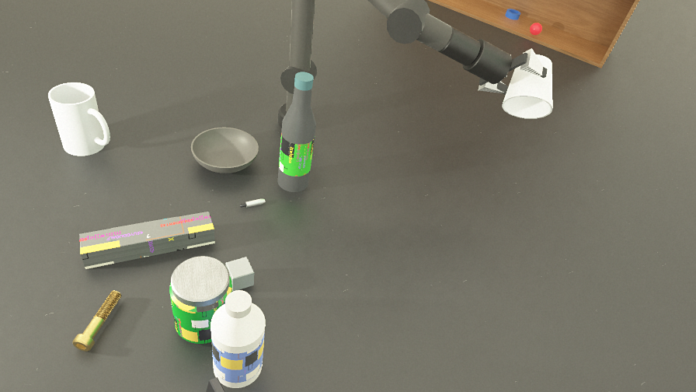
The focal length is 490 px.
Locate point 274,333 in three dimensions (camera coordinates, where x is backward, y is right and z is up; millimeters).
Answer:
(-712, -107, -200)

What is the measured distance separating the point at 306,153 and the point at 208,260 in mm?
296

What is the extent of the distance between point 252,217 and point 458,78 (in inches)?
31.20

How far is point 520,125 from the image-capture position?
48.97 inches

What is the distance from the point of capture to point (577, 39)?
1706 millimetres

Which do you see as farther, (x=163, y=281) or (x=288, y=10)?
(x=288, y=10)

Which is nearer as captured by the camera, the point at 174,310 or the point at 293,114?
the point at 174,310

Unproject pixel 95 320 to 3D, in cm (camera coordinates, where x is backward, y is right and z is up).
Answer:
(-66.2, -34.1, -16.8)

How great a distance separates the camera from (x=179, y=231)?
2.540ft

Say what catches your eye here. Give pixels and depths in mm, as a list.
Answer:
- block (241, 273): 738 mm
- bowl (224, 149): 988 mm
- bottle (238, 341): 573 mm
- mug (78, 119): 865 mm

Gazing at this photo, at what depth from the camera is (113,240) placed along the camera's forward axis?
74.1 centimetres

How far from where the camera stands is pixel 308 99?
0.819 m

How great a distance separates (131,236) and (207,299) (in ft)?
0.708

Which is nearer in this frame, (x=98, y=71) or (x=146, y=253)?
(x=146, y=253)

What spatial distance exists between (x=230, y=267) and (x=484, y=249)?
0.460m

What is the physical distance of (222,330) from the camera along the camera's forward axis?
57.4cm

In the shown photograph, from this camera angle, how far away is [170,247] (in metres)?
0.780

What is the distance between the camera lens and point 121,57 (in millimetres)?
1182
